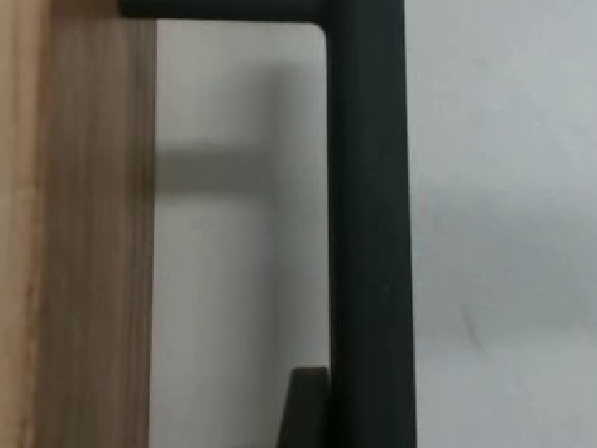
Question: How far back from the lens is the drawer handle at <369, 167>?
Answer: roughly 0.16 meters

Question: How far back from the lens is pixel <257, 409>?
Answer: roughly 0.25 meters

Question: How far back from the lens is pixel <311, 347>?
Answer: roughly 0.26 meters

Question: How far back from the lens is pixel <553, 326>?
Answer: roughly 0.26 meters

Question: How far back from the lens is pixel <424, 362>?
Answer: roughly 0.26 meters

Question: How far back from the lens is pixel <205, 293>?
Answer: roughly 0.26 meters

